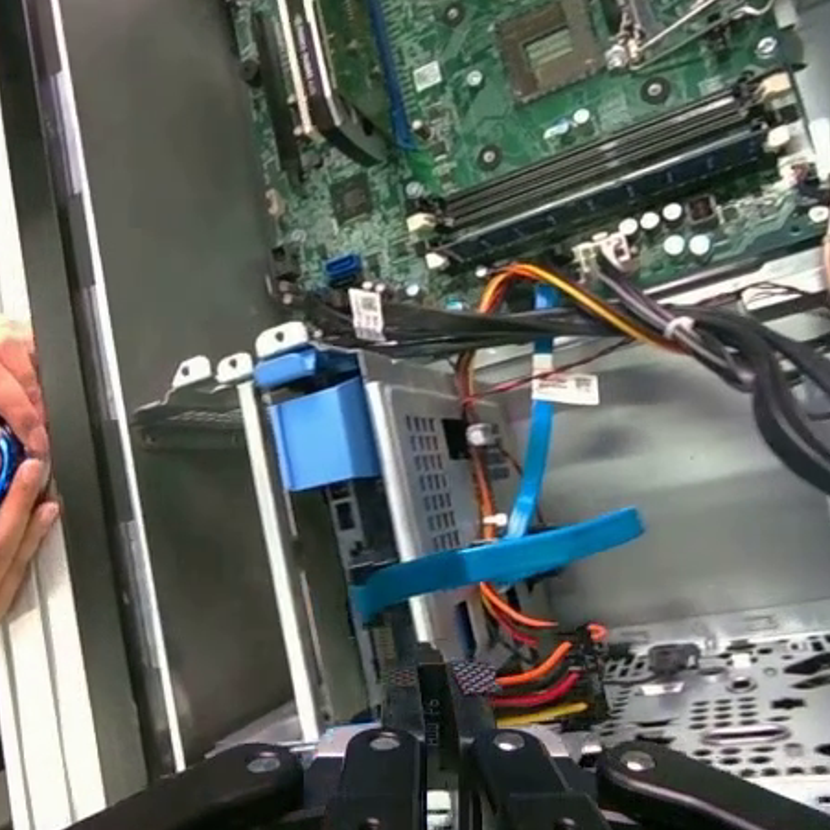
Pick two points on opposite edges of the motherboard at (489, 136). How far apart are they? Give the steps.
Real span ≈ 26.7 cm
Edges: (256, 136), (805, 136)
Span in pixels = 805 - 256 = 549 px
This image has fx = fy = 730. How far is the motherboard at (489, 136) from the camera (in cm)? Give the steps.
Distance from the camera = focal length × real span / span in pixels = 730 × 26.7 / 549 = 35.5 cm
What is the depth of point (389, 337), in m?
0.291
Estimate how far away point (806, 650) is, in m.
0.270
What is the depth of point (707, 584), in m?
0.316
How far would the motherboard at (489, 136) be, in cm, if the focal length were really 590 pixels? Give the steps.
Distance from the camera = focal length × real span / span in pixels = 590 × 26.7 / 549 = 28.7 cm
